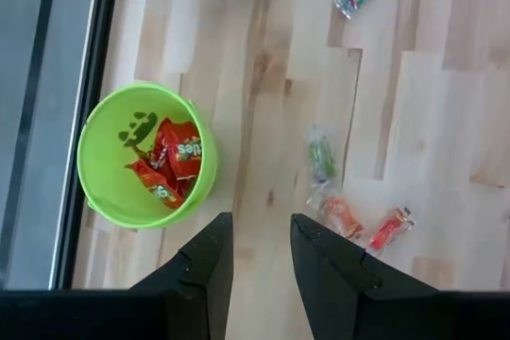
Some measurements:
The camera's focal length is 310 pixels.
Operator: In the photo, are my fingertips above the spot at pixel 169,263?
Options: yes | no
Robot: yes
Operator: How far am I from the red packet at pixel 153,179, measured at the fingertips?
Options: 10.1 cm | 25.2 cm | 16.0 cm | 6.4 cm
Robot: 25.2 cm
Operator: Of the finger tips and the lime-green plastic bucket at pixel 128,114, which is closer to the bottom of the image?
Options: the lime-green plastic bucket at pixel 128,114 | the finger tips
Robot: the finger tips
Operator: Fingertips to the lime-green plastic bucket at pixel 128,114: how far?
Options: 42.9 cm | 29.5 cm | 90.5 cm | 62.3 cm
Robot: 29.5 cm
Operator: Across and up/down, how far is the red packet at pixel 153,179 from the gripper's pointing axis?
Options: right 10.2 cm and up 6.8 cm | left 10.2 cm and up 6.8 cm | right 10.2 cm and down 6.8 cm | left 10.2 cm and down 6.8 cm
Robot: left 10.2 cm and down 6.8 cm
